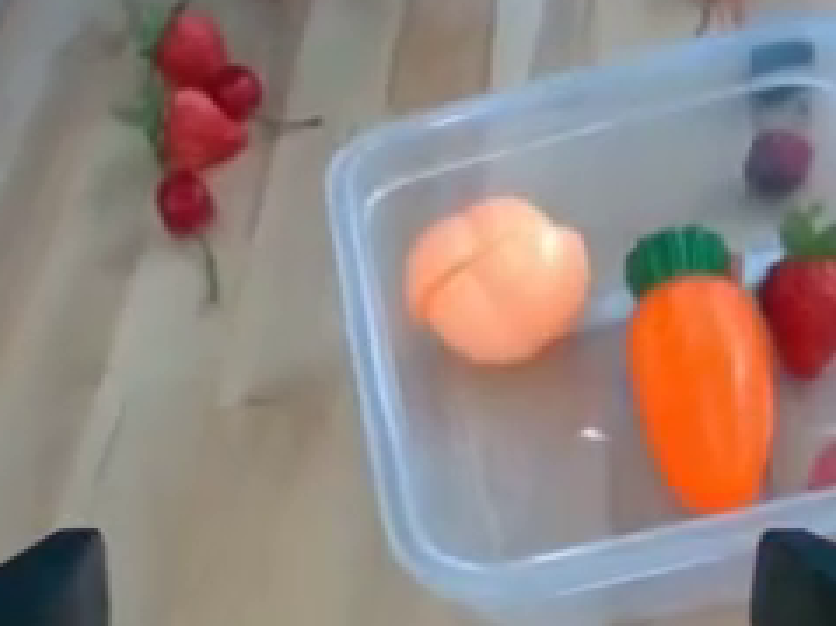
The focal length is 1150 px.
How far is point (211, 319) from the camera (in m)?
0.418
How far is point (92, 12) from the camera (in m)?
0.575
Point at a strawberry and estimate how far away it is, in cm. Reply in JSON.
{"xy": [816, 299], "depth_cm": 32.4}
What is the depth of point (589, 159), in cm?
36.3
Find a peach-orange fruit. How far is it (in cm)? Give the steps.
Position in the image: (498, 281)
Endpoints: (407, 281), (589, 281)
Size in the image = 589 - 407 = 182 px
Physical size ~ 5.4 cm
Depth = focal length * physical size / size in the image = 1150 * 5.4 / 182 = 34.1 cm
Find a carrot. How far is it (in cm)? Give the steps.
Position in the image: (708, 382)
Endpoints: (631, 373), (771, 365)
Size in the image = sqrt((771 - 631)**2 + (373 - 365)**2) = 140 px
Physical size ~ 3.7 cm
Depth = focal length * physical size / size in the image = 1150 * 3.7 / 140 = 30.4 cm
